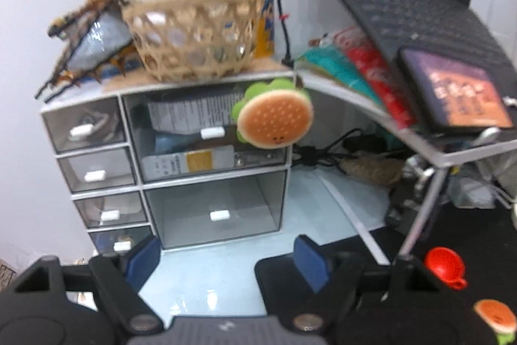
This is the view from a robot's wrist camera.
**Question:** Distance of the burger toy at (273, 115) from the lens?
**Answer:** 204mm.

**Question:** how far is it the basket at (200, 36) to the burger toy at (273, 115)
**Answer:** 80mm.

**Question:** What distance is the basket at (200, 36) from the camera at?
**Answer:** 176mm.

